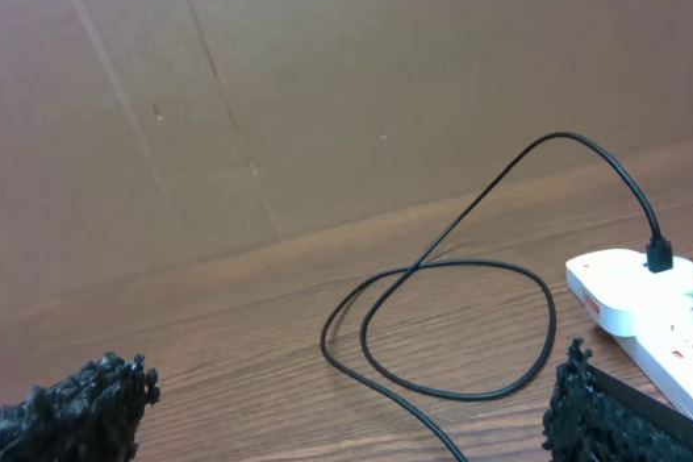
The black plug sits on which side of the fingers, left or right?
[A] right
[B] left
[A]
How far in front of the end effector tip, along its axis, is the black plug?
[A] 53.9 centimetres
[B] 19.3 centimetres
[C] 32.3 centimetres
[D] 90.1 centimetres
[B]
